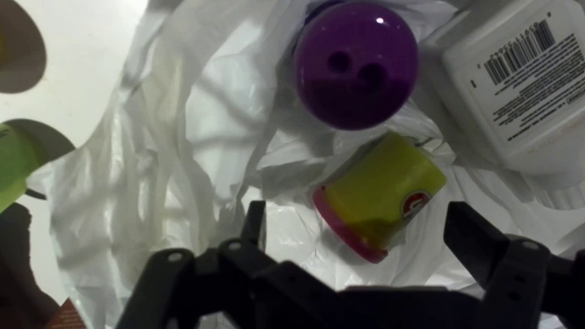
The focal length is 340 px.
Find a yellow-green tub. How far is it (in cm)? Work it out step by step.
Location: (381, 192)
Edges: (338, 235), (422, 151)
Size in pixels = √((422 - 338)² + (235 - 151)²) = 119 px
True size ≈ 5.6 cm
Depth = focal length × true size / size in pixels = 340 × 5.6 / 119 = 16.0 cm
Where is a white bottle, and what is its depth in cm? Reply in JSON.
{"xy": [525, 92], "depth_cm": 14.3}
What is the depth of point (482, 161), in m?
0.188
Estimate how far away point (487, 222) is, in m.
0.133
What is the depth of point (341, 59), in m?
0.116
